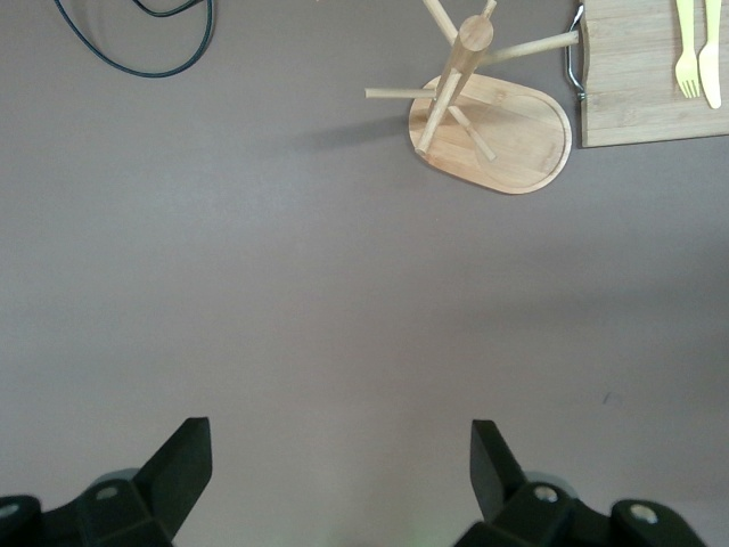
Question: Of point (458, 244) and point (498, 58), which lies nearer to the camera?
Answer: Point (498, 58)

